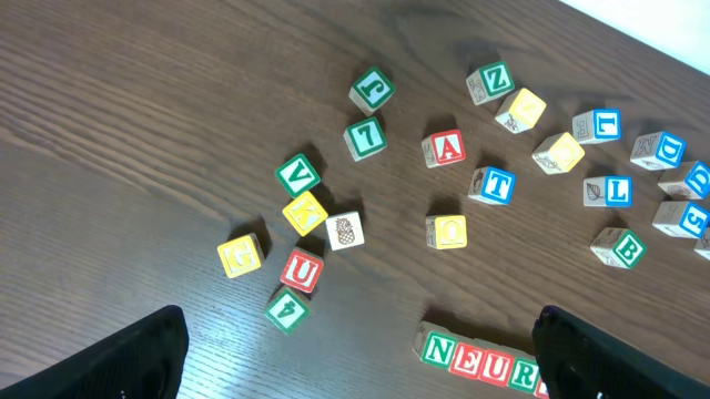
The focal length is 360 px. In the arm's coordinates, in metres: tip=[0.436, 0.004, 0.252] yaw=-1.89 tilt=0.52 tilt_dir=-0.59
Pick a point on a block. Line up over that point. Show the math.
Block: at (659, 147)
Spot straight below the gripper: (315, 246)
Gap right in the picture ≈ 0.350 m
Gap up in the picture ≈ 0.102 m
Picture right, in the arm's axes = (cos(yaw), sin(yaw)) = (cos(-1.89), sin(-1.89)) = (-0.314, -0.949)
Picture up, in the arm's axes = (-sin(yaw), cos(yaw)) = (0.949, -0.314)
Move = gap right × picture right + gap up × picture up = 0.350 × (-0.314, -0.949) + 0.102 × (0.949, -0.314) = (-0.013, -0.364) m
Target = tip + move = (0.436, 0.004) + (-0.013, -0.364) = (0.423, -0.360) m
Length of the move = √((-0.013)² + (-0.364)²) = 0.364 m
Lined up before moving (within 0.02 m)? 0.364 ≥ 0.02, so no
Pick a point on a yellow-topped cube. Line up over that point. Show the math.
Yellow-topped cube: at (524, 105)
Spot straight below the gripper: (315, 246)
Gap right in the picture ≈ 0.199 m
Gap up in the picture ≈ 0.138 m
Picture right, in the arm's axes = (cos(yaw), sin(yaw)) = (cos(-1.89), sin(-1.89)) = (-0.314, -0.949)
Picture up, in the arm's axes = (-sin(yaw), cos(yaw)) = (0.949, -0.314)
Move = gap right × picture right + gap up × picture up = 0.199 × (-0.314, -0.949) + 0.138 × (0.949, -0.314) = (0.068, -0.232) m
Target = tip + move = (0.436, 0.004) + (0.068, -0.232) = (0.504, -0.228) m
Length of the move = √(0.068² + (-0.232)²) = 0.242 m
Lined up before moving (within 0.02 m)? 0.242 ≥ 0.02, so no
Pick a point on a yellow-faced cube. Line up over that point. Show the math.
Yellow-faced cube: at (304, 212)
Spot straight below the gripper: (315, 246)
Gap right in the picture ≈ -0.011 m
Gap up in the picture ≈ 0.033 m
Picture right, in the arm's axes = (cos(yaw), sin(yaw)) = (cos(-1.89), sin(-1.89)) = (-0.314, -0.949)
Picture up, in the arm's axes = (-sin(yaw), cos(yaw)) = (0.949, -0.314)
Move = gap right × picture right + gap up × picture up = -0.011 × (-0.314, -0.949) + 0.033 × (0.949, -0.314) = (0.035, 0.000) m
Target = tip + move = (0.436, 0.004) + (0.035, 0.000) = (0.471, 0.004) m
Length of the move = √(0.035² + 0.000²) = 0.035 m
Lined up before moving (within 0.02 m)? 0.035 ≥ 0.02, so no
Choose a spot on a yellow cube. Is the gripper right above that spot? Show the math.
Yellow cube: at (240, 251)
Spot straight below the gripper: (315, 246)
Gap right in the picture ≈ -0.066 m
Gap up in the picture ≈ -0.001 m
Picture right, in the arm's axes = (cos(yaw), sin(yaw)) = (cos(-1.89), sin(-1.89)) = (-0.314, -0.949)
Picture up, in the arm's axes = (-sin(yaw), cos(yaw)) = (0.949, -0.314)
Move = gap right × picture right + gap up × picture up = -0.066 × (-0.314, -0.949) + (-0.001) × (0.949, -0.314) = (0.020, 0.063) m
Target = tip + move = (0.436, 0.004) + (0.020, 0.063) = (0.456, 0.067) m
Length of the move = √(0.020² + 0.063²) = 0.066 m
Lined up (within 0.02 m)? 0.066 ≥ 0.02, so no
